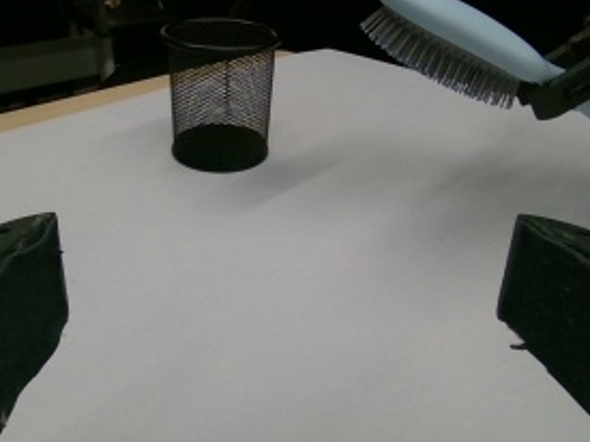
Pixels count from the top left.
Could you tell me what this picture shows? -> A black mesh cup stands on a pale tabletop while a light blue hairbrush is held above the surface at the upper right, with dark gripper fingers at both sides.
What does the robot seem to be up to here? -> Handling a hairbrush near a mesh cup
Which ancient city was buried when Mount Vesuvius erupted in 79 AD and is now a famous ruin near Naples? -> Pompeii
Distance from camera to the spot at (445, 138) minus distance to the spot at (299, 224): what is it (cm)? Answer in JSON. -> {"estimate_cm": 15.1}
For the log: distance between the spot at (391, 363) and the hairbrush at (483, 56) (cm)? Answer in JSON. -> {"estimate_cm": 19.3}
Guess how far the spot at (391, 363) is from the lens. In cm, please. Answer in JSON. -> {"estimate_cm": 23.0}
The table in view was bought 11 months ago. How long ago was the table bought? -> The table was bought 11 months ago.
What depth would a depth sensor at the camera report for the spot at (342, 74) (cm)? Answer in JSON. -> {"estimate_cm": 62.7}
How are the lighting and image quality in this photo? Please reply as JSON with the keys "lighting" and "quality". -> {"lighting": "dim, with a dark background", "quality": "slightly soft and grainy"}
